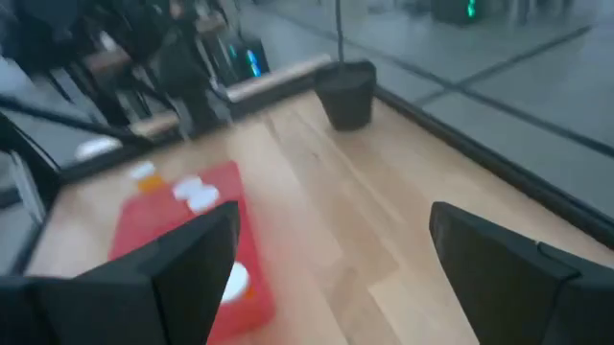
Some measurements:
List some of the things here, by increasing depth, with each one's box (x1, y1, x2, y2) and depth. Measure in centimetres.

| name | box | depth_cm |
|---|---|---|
| white round lid | [187, 185, 220, 214] | 43.5 |
| white round lid | [173, 176, 204, 200] | 46.6 |
| red tray | [109, 162, 274, 343] | 47.9 |
| orange bottle | [130, 162, 165, 193] | 52.9 |
| black plastic cup | [315, 61, 376, 131] | 53.4 |
| white round lid | [130, 161, 155, 180] | 53.9 |

